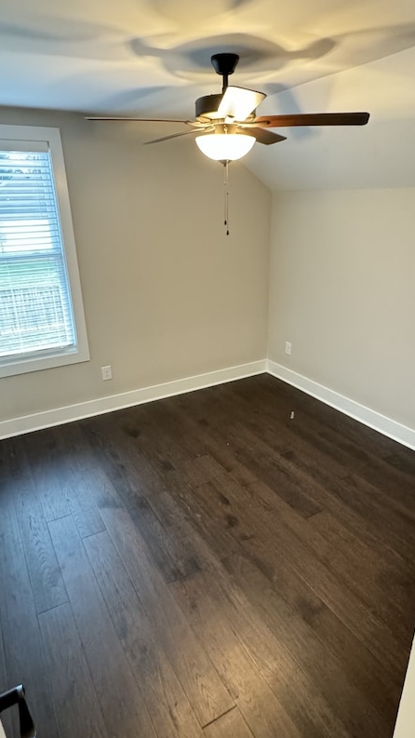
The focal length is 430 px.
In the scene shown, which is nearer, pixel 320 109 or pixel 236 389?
pixel 320 109

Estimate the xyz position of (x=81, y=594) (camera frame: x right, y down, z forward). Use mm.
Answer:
(-585, 1044, 2023)

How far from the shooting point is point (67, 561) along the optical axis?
2.21m

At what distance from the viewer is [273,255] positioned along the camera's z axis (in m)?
3.98

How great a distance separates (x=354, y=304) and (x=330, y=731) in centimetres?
260

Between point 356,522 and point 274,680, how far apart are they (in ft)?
3.35

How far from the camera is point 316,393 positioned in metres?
3.84

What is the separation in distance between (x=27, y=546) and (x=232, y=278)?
265cm

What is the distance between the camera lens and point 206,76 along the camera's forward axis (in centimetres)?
203

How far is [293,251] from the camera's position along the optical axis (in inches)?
148

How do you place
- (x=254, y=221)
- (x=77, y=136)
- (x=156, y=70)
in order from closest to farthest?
(x=156, y=70), (x=77, y=136), (x=254, y=221)

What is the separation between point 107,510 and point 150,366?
1.49m

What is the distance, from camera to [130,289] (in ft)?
11.3

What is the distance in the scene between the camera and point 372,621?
73.2 inches

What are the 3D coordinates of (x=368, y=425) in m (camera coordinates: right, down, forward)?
(1.26, 0.44, 3.38)

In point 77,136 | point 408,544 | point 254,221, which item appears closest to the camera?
point 408,544

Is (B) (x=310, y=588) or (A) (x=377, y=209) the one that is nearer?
(B) (x=310, y=588)

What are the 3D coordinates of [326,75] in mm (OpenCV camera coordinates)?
(582, -1437, 2090)

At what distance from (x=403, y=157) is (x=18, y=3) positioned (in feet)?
6.89

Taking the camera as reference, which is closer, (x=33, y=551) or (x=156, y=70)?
(x=156, y=70)

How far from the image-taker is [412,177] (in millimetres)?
2617

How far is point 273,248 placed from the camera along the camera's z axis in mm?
3964

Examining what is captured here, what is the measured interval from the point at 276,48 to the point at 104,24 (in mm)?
682
